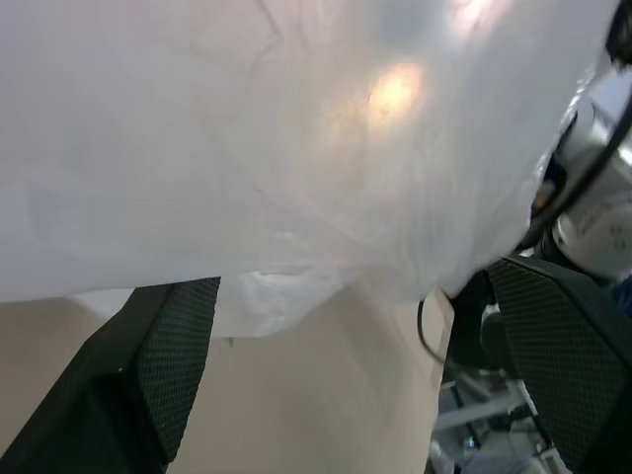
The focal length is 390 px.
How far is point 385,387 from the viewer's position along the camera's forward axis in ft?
1.09

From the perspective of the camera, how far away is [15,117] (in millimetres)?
102

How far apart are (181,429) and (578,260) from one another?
0.28 m

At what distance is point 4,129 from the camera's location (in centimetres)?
10.1

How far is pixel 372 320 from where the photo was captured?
376 mm

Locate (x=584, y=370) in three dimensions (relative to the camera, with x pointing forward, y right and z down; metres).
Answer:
(0.066, 0.046, 0.023)

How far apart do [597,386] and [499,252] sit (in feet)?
0.12

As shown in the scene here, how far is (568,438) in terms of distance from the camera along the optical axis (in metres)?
0.07

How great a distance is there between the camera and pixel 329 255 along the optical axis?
9.0 centimetres

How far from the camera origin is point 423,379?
1.339ft

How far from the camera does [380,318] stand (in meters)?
0.40

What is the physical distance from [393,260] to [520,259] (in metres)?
0.03

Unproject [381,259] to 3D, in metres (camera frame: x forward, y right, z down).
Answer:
(0.093, 0.016, 0.005)

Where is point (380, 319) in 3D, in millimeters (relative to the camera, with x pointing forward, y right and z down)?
(393, 65, 81)

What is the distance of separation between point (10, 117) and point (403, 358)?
0.37 metres

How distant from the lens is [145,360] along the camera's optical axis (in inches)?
2.37

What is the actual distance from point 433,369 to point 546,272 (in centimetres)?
39.6
